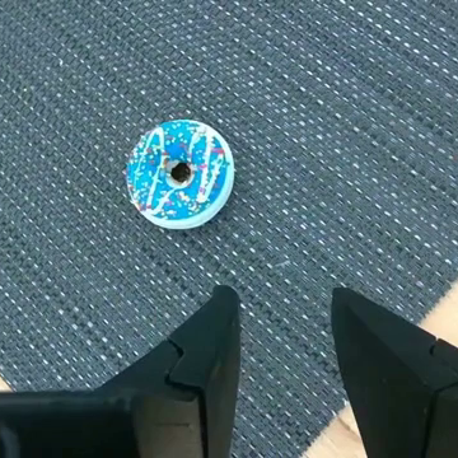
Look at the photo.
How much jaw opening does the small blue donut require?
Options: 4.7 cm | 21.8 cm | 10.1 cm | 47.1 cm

4.7 cm

